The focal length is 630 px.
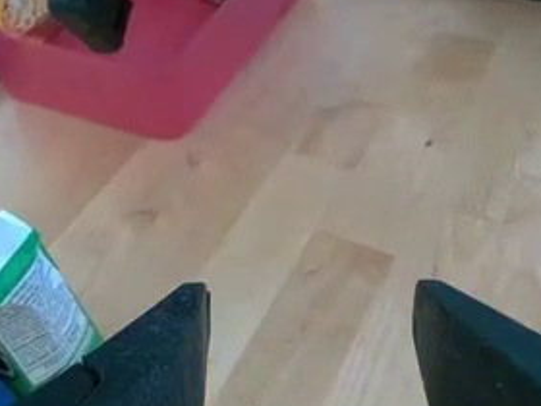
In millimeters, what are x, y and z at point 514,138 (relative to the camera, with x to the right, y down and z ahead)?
(154, -41, 399)

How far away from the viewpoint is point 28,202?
0.401 metres

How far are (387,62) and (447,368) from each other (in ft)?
1.301

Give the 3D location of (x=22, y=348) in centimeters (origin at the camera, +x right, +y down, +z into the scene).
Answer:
(-9.5, 5.6, 23.6)

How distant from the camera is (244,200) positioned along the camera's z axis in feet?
1.264

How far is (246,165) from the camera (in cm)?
40.5

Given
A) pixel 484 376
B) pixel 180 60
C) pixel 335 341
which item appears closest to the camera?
pixel 484 376

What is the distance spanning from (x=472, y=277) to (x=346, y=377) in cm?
8.8

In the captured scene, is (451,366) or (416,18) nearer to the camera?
(451,366)

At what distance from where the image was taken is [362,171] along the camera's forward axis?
1.288ft

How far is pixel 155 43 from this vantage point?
0.502 metres

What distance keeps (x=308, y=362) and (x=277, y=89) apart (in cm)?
21.6

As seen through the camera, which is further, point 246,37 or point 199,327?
point 246,37

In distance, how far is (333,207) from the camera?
0.374 m

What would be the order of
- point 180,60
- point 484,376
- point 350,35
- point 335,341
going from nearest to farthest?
point 484,376 < point 335,341 < point 180,60 < point 350,35

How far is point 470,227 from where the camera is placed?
14.02 inches

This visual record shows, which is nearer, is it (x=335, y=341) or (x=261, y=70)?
(x=335, y=341)

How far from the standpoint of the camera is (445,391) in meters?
0.094

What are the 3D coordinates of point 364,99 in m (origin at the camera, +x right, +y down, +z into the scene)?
(0.065, -0.072, 0.437)

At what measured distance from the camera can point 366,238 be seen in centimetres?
35.7

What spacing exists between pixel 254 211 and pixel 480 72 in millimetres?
198

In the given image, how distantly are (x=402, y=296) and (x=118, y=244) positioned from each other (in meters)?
0.166

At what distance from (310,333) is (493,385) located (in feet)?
0.805
